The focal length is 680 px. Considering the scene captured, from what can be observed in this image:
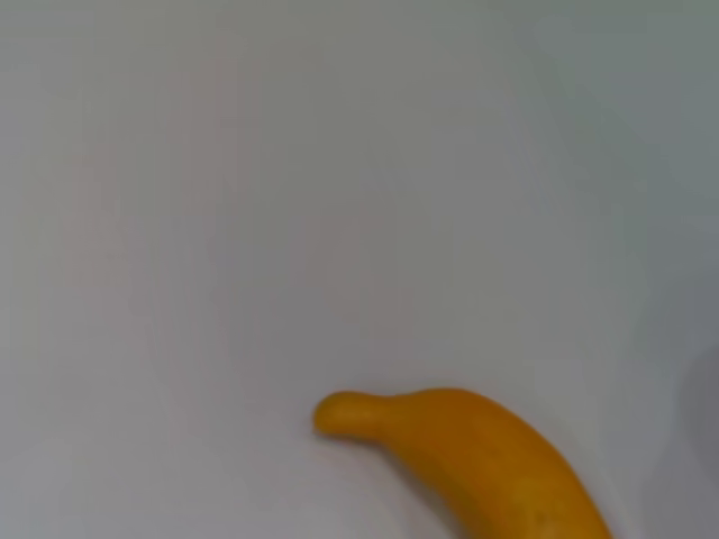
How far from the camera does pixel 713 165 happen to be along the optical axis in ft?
1.097

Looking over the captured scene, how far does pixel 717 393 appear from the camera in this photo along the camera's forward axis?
268mm
